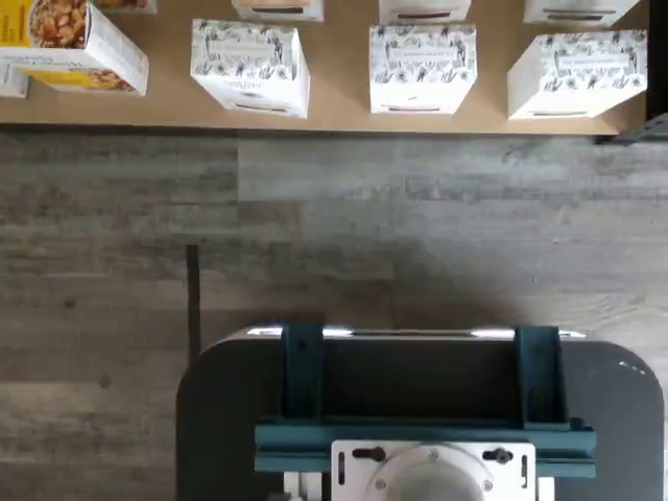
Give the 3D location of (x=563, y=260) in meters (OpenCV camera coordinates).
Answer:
(0.336, -0.002, 0.964)

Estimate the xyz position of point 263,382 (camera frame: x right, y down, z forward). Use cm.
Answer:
(-8.2, 12.5, 65.2)

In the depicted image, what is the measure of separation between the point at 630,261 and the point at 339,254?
0.442 m

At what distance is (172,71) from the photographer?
0.917 meters

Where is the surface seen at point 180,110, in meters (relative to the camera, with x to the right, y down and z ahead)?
(-0.237, -0.220, 0.918)

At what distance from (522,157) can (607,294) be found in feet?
0.809

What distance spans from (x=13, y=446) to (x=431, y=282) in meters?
0.719

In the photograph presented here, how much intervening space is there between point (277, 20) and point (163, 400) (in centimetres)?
60.3

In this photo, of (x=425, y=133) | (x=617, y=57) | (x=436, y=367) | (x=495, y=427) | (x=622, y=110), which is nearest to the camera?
(x=495, y=427)

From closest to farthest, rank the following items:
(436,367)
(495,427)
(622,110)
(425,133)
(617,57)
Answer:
(495,427) → (436,367) → (617,57) → (622,110) → (425,133)

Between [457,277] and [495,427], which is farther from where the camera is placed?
[457,277]

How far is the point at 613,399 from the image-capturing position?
63.2 centimetres

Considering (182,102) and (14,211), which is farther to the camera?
(14,211)

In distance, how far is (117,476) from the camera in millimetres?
1009

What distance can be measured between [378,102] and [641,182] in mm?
431

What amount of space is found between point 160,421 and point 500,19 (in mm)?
789

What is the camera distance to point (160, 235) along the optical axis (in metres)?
0.994

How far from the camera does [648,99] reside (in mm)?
848

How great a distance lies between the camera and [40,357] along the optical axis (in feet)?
3.314

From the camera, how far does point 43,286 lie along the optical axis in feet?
3.300

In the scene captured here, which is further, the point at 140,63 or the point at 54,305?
the point at 54,305

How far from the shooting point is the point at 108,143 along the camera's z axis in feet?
3.261

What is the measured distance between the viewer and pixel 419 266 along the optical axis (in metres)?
0.975
